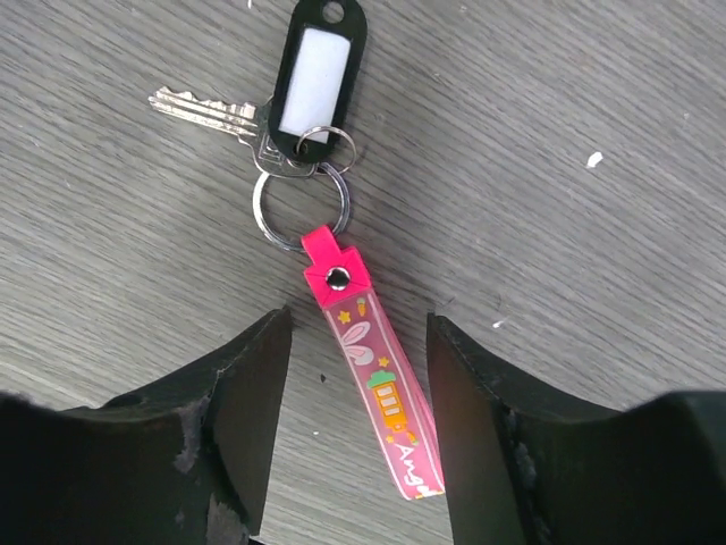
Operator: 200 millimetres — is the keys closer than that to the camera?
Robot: yes
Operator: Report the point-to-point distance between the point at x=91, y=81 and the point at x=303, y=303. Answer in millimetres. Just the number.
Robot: 92
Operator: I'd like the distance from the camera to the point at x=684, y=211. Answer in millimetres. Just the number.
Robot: 145
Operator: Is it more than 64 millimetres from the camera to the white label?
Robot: yes
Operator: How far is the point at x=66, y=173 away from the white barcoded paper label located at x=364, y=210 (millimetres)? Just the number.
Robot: not visible
